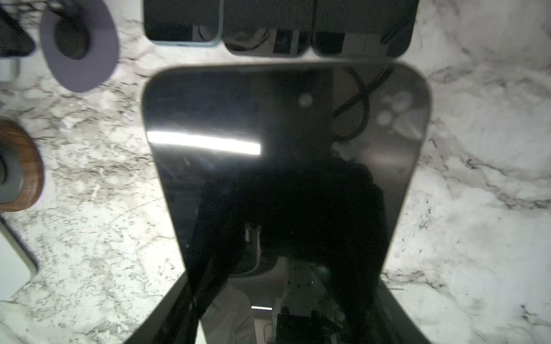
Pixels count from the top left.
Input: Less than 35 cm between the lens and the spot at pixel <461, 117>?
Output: Yes
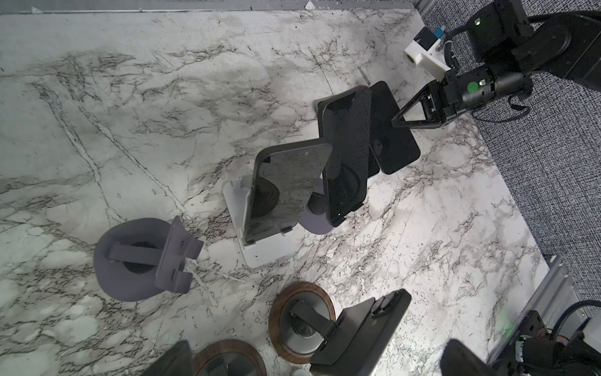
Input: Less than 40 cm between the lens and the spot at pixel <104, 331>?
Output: Yes
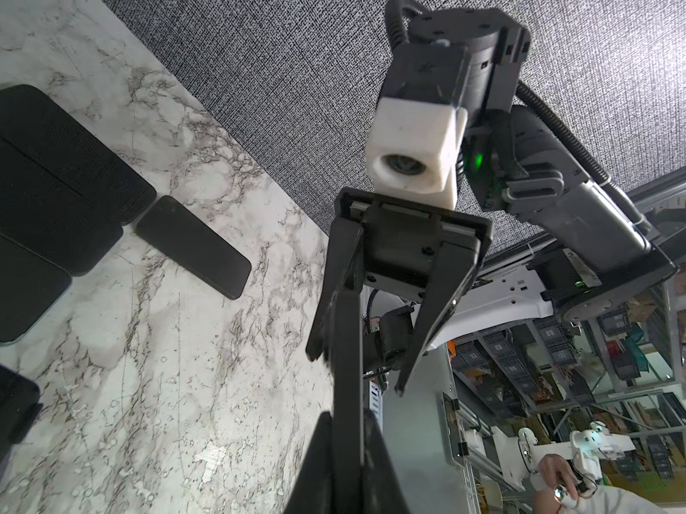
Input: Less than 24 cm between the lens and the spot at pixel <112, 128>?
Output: No
